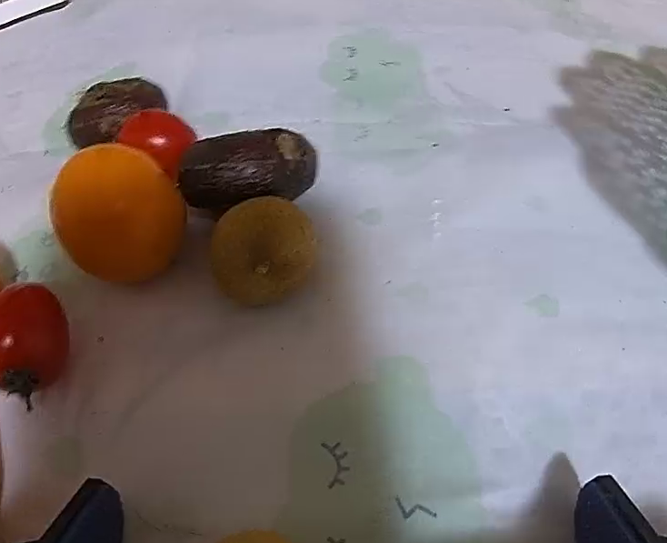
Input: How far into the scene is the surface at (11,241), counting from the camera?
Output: Close to 0.171 m.
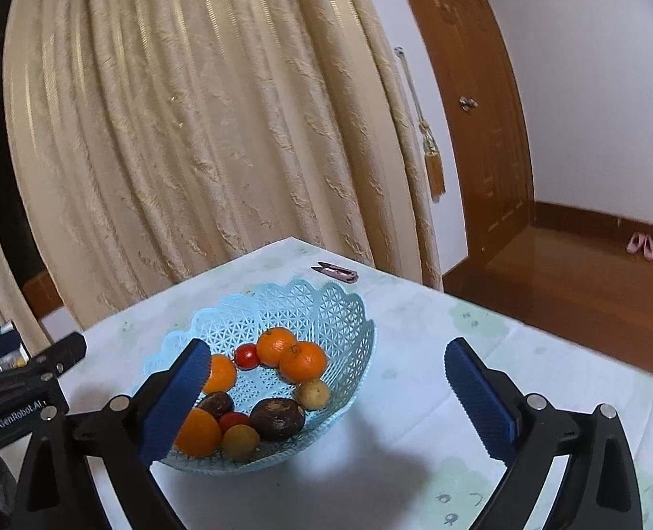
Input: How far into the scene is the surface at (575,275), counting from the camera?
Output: Close to 1.226 m.
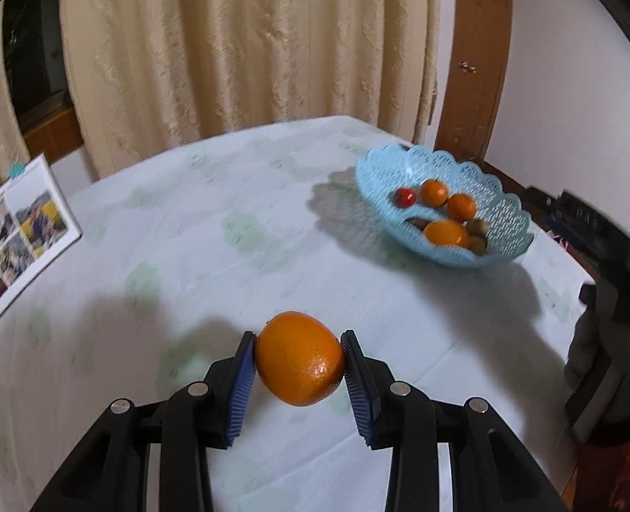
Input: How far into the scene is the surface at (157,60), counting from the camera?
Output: Close to 0.368 m.
